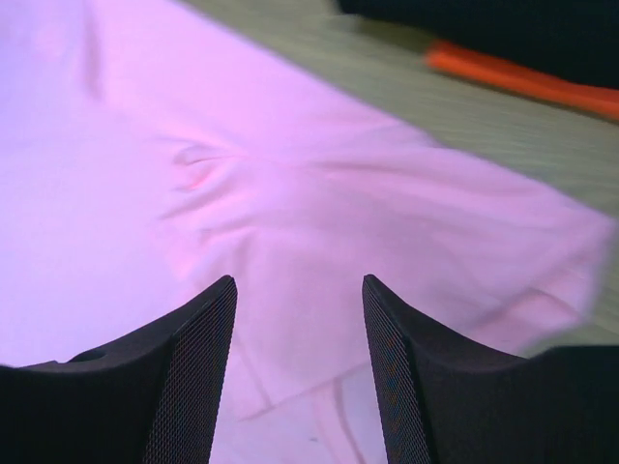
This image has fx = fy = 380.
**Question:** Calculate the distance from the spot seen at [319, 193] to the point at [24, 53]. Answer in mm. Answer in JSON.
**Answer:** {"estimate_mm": 283}

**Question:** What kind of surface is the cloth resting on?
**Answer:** It is resting on a flat, greyish-brown surface that looks like wood.

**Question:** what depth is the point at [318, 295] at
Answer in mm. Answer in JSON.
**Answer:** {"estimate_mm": 242}

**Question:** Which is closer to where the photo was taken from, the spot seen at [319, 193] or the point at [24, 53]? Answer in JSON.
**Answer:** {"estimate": "spot seen at [319, 193]"}

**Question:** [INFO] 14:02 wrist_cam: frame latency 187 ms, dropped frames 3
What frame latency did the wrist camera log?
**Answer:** The logged frame latency was 187 ms.

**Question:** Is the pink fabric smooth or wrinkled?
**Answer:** Wrinkled, with some creases

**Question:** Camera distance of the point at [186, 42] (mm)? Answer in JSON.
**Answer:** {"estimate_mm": 268}

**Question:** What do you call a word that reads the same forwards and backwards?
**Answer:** A word that reads the same in both directions is called a palindrome.

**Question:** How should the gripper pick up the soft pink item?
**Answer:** Pinch a raised fold or an edge gently and lift slowly so that it doesn't snag or bunch up.

